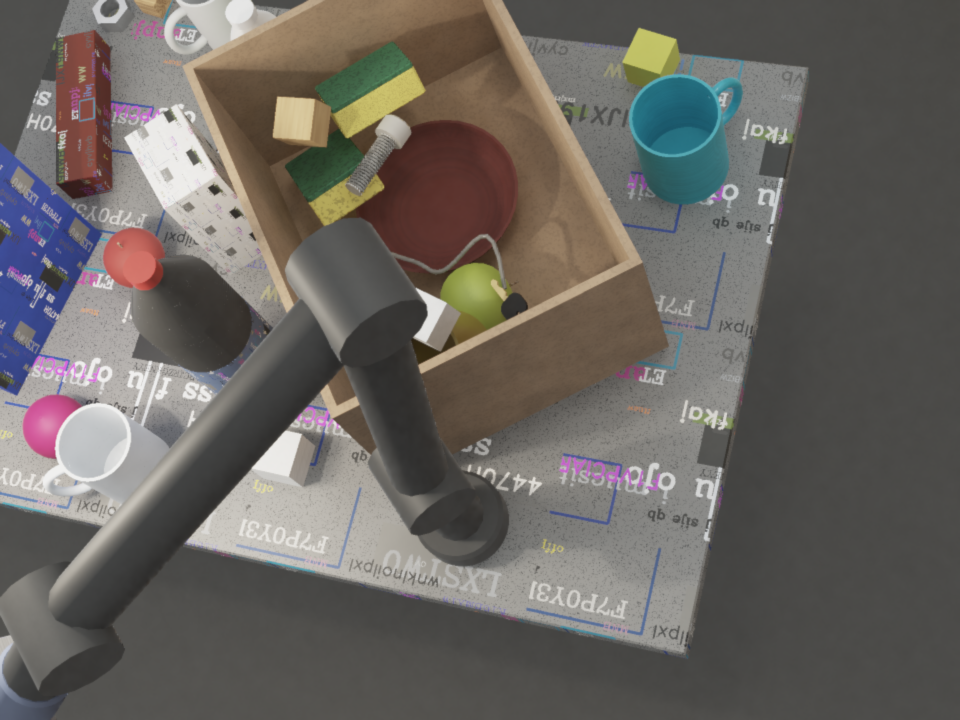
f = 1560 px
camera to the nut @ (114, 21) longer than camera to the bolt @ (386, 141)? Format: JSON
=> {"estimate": true}
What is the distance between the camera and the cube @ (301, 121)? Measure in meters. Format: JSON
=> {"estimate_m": 1.49}
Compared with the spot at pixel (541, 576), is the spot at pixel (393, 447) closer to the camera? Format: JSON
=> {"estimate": true}
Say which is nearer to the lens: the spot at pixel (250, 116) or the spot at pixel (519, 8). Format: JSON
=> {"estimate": "spot at pixel (250, 116)"}
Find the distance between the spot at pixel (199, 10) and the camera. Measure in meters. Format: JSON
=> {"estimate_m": 1.67}
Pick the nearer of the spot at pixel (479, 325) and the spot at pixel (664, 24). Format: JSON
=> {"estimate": "spot at pixel (479, 325)"}
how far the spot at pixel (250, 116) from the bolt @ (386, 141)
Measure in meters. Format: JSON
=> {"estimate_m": 0.16}
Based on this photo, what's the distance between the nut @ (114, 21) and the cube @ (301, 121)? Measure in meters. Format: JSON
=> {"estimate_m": 0.42}
